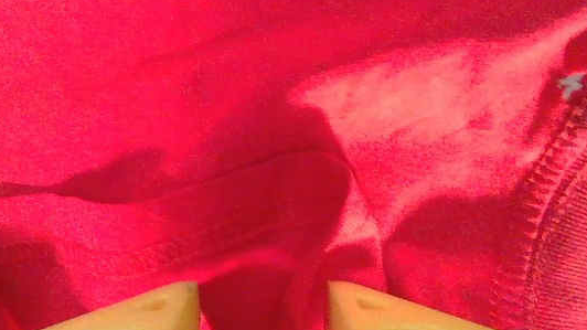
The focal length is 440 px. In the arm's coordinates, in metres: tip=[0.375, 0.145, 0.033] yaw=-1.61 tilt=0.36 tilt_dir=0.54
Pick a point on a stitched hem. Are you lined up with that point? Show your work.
Stitched hem: at (270, 201)
Where the gripper would land: (272, 276)
Gap right in the picture ≈ -0.001 m
Gap up in the picture ≈ 0.018 m
Picture right, in the arm's axes = (cos(yaw), sin(yaw)) = (cos(-1.61), sin(-1.61)) = (-0.039, -0.999)
Picture up, in the arm's axes = (-sin(yaw), cos(yaw)) = (0.999, -0.039)
Move = gap right × picture right + gap up × picture up = -0.001 × (-0.039, -0.999) + 0.018 × (0.999, -0.039) = (0.018, 0.000) m
New position = tip + move = (0.375, 0.145) + (0.018, 0.000) = (0.393, 0.145) m
Length of the move = √(0.018² + 0.000²) = 0.018 m
Lined up (within 0.02 m)? 0.018 < 0.02, so yes
